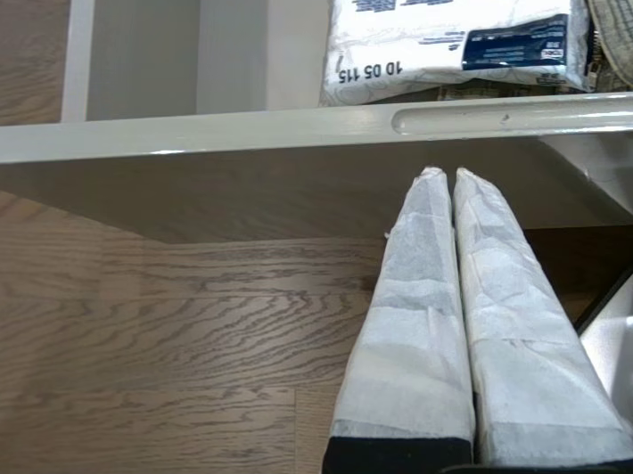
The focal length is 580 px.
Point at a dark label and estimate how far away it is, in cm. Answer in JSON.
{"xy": [530, 44], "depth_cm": 39.0}
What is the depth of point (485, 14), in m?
0.417
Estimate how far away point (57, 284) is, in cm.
89.4
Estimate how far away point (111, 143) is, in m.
0.268
